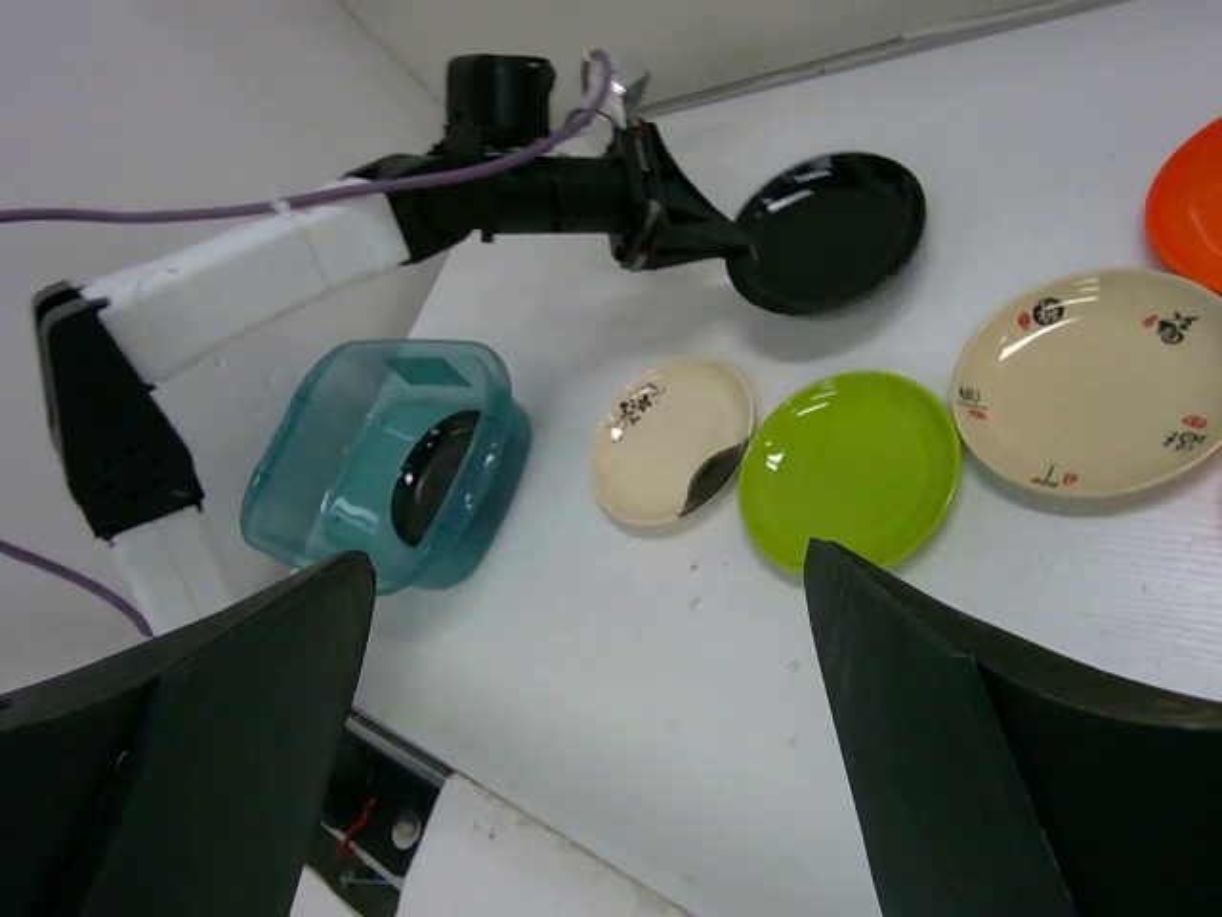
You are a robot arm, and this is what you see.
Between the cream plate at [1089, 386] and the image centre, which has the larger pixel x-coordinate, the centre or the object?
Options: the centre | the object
the object
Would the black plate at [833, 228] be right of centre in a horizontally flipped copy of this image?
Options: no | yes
no
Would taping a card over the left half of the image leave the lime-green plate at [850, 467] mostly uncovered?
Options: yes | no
yes
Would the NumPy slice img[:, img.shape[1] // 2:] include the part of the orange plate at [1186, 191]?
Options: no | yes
yes
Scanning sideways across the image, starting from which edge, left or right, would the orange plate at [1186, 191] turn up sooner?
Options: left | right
right
